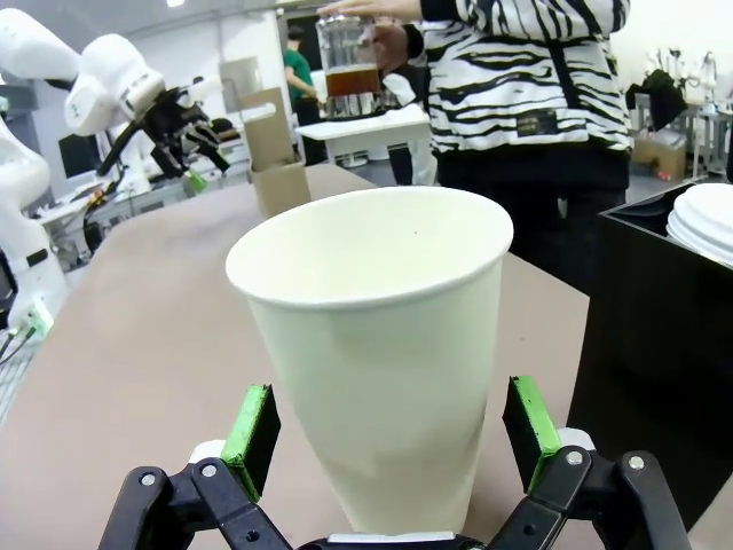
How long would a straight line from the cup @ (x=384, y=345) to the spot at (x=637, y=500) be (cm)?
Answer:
roughly 7.1 centimeters
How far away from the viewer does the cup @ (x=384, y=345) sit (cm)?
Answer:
roughly 9.8 centimeters
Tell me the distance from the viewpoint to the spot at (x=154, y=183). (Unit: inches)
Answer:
roughly 86.5 inches
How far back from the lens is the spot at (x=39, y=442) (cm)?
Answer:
roughly 27.6 centimeters
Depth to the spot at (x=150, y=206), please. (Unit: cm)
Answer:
roughly 206.3 centimeters
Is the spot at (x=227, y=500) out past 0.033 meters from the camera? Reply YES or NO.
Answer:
YES
